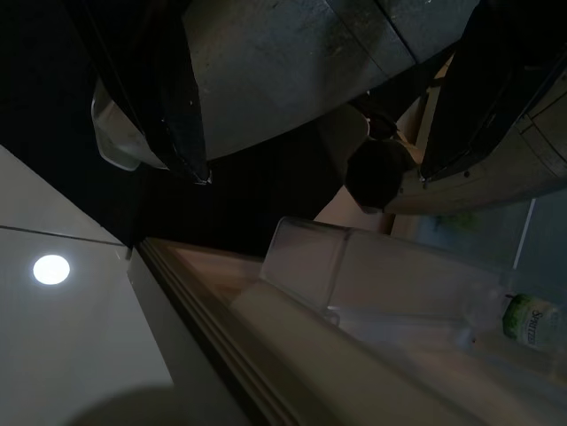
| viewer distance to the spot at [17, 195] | 52.6cm |
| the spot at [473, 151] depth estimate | 9.0cm |
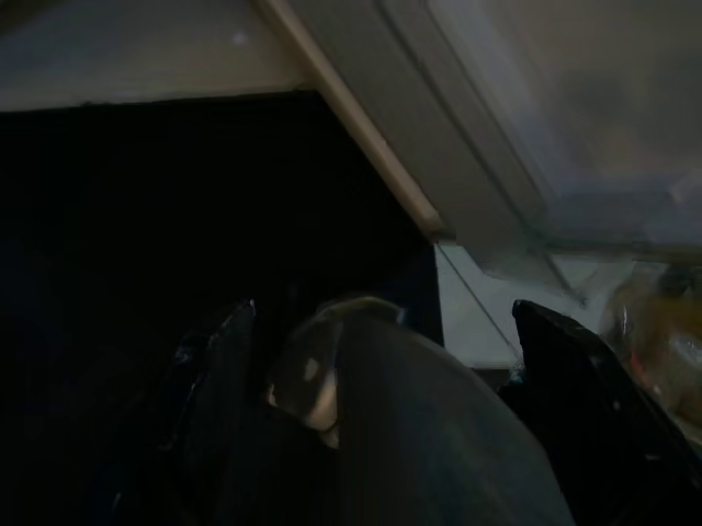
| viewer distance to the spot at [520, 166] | 37.7cm |
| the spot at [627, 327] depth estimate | 85.4cm |
